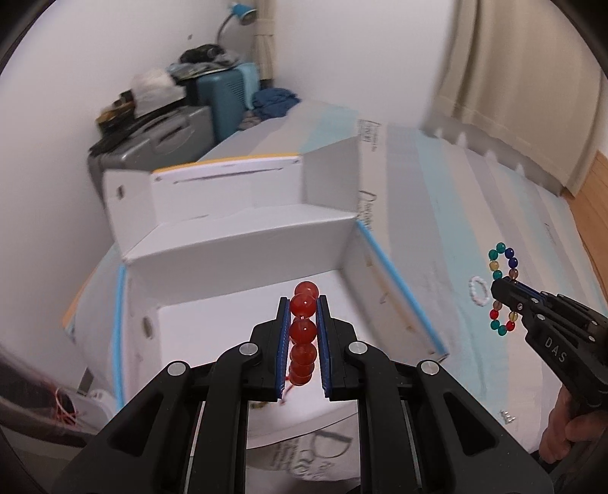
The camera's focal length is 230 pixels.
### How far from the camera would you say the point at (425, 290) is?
40.1 cm

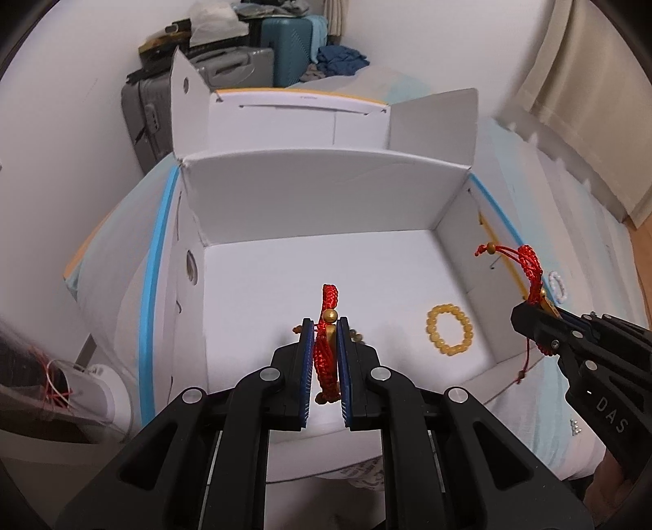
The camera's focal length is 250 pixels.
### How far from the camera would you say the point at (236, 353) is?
22.0 cm

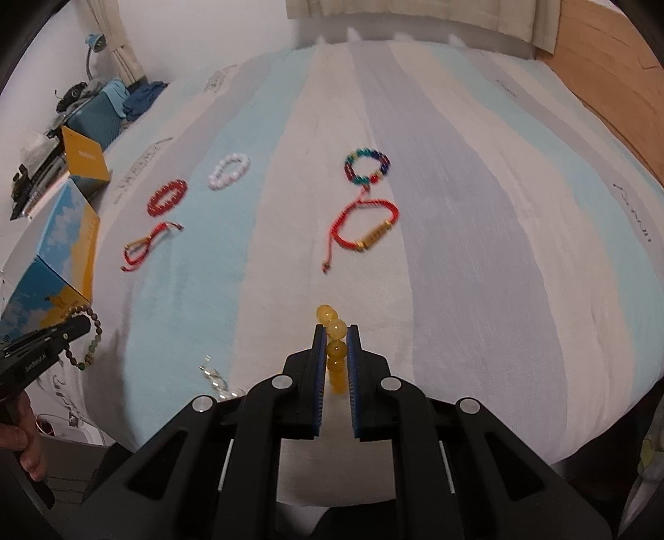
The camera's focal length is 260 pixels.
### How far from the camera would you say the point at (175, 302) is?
22.4 cm

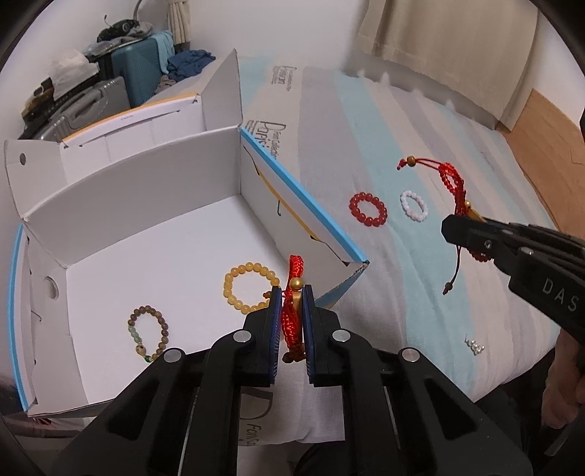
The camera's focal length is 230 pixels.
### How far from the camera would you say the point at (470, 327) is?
26.1 cm

